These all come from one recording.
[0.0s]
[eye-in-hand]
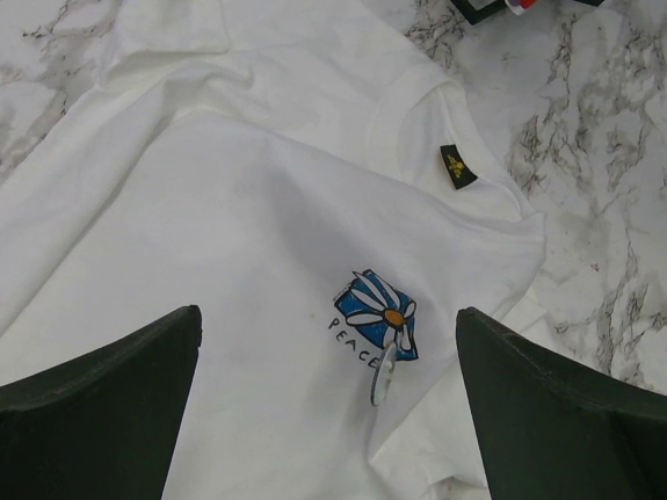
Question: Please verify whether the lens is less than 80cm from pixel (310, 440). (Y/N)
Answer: Y

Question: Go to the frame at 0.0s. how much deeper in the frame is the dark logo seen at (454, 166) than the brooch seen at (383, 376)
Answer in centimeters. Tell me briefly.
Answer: 9.8cm behind.

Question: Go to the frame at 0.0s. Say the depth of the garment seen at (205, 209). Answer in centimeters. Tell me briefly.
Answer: About 35.1cm from the camera.

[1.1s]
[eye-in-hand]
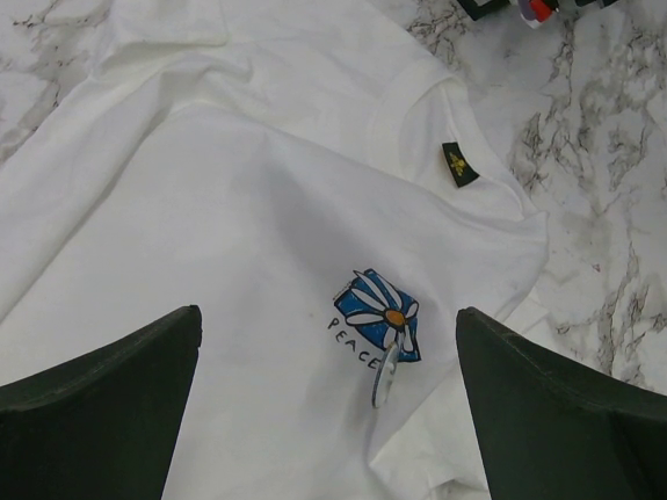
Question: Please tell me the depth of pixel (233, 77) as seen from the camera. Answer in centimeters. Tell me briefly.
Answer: The camera is 36.5cm from pixel (233, 77).

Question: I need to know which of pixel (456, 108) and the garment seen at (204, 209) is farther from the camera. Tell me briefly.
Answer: Pixel (456, 108) is deeper.

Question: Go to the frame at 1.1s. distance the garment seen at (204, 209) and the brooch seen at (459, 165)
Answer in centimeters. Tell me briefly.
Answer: ~21.3cm

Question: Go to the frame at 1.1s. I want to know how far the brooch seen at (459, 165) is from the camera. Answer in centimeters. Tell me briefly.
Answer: It's about 38.7cm away.

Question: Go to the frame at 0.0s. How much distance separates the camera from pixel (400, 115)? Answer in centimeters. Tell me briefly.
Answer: Estimated at 40.1cm.

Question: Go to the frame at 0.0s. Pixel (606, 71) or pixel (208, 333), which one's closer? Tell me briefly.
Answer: Should be pixel (208, 333).

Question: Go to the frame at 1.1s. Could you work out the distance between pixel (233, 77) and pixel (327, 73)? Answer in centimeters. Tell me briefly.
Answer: About 7.9cm.

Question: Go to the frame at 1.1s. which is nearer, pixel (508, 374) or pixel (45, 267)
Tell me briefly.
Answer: It looks like pixel (508, 374) is nearer.

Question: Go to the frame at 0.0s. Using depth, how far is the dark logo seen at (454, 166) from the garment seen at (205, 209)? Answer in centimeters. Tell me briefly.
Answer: 20.8cm

